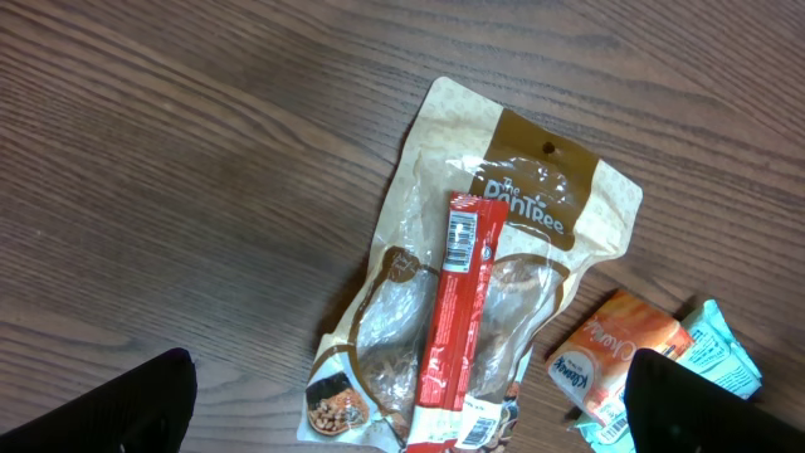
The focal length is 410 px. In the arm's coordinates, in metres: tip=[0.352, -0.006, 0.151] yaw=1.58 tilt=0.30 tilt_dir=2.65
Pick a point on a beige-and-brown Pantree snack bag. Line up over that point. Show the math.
Beige-and-brown Pantree snack bag: at (479, 152)
Going straight down, the gripper lands at: (364, 232)
Gap right in the picture: about 0.064 m
Gap up in the picture: about 0.048 m
Picture right, in the arm's axes = (cos(yaw), sin(yaw)) = (cos(1.58), sin(1.58)) = (-0.009, 1.000)
Picture up, in the arm's axes = (-sin(yaw), cos(yaw)) = (-1.000, -0.009)
Move = gap right * picture right + gap up * picture up = 0.064 * (-0.009, 1.000) + 0.048 * (-1.000, -0.009) = (-0.049, 0.064) m
Goal = tip + move = (0.352, -0.006) + (-0.049, 0.064) = (0.303, 0.058) m
Length of the move = sqrt((-0.049)^2 + 0.064^2) = 0.081 m
Lined up before the move (within 0.02 m)? 0.081 >= 0.02, so no
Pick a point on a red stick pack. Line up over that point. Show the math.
Red stick pack: at (476, 222)
Going straight down, the gripper lands at: (364, 232)
Gap right in the picture: about 0.058 m
Gap up in the picture: about 0.011 m
Picture right, in the arm's axes = (cos(yaw), sin(yaw)) = (cos(1.58), sin(1.58)) = (-0.009, 1.000)
Picture up, in the arm's axes = (-sin(yaw), cos(yaw)) = (-1.000, -0.009)
Move = gap right * picture right + gap up * picture up = 0.058 * (-0.009, 1.000) + 0.011 * (-1.000, -0.009) = (-0.012, 0.058) m
Goal = tip + move = (0.352, -0.006) + (-0.012, 0.058) = (0.340, 0.052) m
Length of the move = sqrt((-0.012)^2 + 0.058^2) = 0.059 m
Lined up before the move (within 0.02 m)? 0.059 >= 0.02, so no
